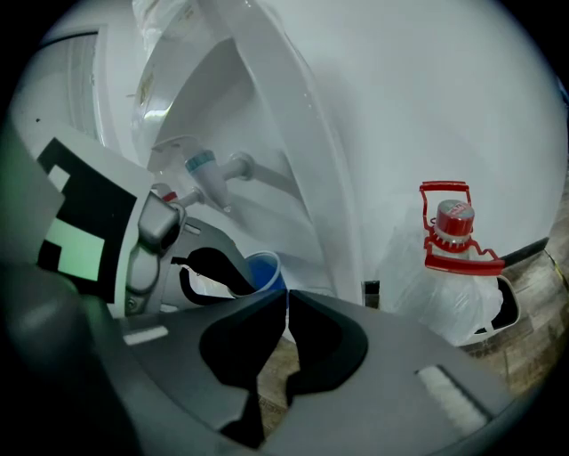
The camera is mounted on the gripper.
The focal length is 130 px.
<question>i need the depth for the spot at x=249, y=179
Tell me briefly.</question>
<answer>Roughly 13.4 cm.</answer>
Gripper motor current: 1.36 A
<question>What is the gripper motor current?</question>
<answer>1.36 A</answer>
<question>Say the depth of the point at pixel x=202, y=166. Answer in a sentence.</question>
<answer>The point at pixel x=202, y=166 sits about 8.6 cm away.</answer>
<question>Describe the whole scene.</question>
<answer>A fisheye view shows a gripper with black fingertips in front of a white wall and a curved white fixture. A blue, round container is behind the gripper, and a black-and-white square marker is on the left. On the right are a red-topped item with red handles and a translucent plastic bag, above a patterned floor.</answer>
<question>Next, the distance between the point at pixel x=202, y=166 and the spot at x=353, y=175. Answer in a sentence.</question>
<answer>I'd say 31.4 cm.</answer>
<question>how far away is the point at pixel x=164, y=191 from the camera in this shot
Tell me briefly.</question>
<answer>14.1 cm from the camera.</answer>
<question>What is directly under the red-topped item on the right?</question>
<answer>A pale, translucent plastic bag.</answer>
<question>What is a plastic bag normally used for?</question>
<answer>It is normally used for holding or carrying things.</answer>
